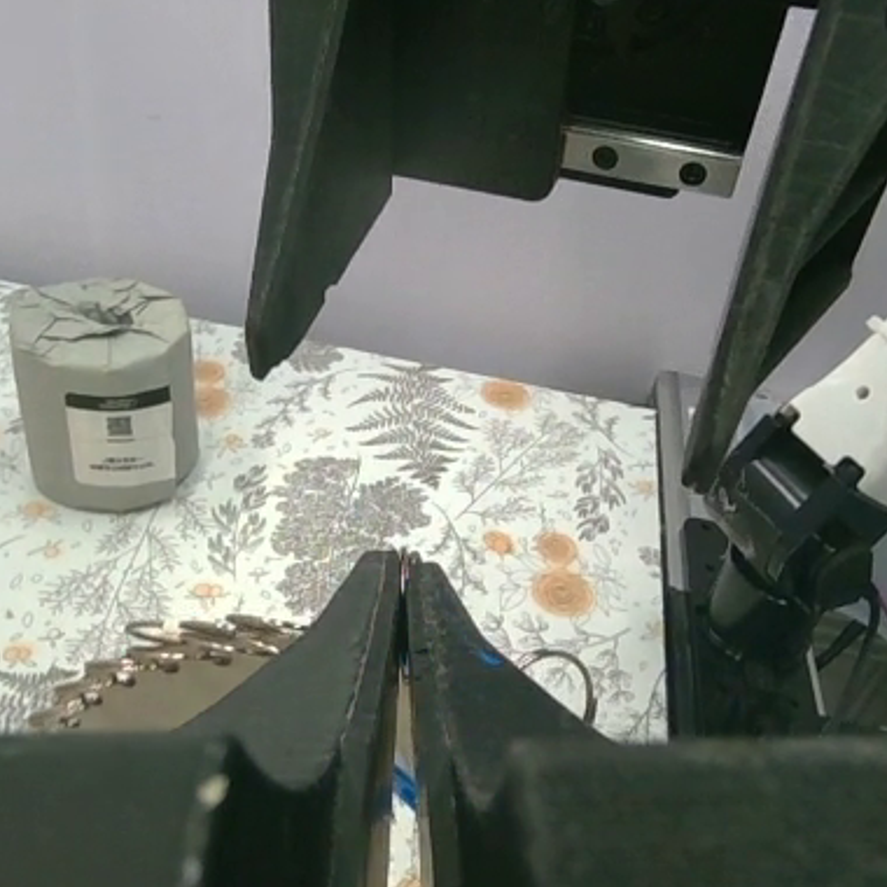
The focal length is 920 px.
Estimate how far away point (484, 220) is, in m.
0.727
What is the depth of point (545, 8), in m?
0.182
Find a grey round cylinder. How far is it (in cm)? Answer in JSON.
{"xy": [106, 393], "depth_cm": 53.1}
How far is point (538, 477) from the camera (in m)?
0.668
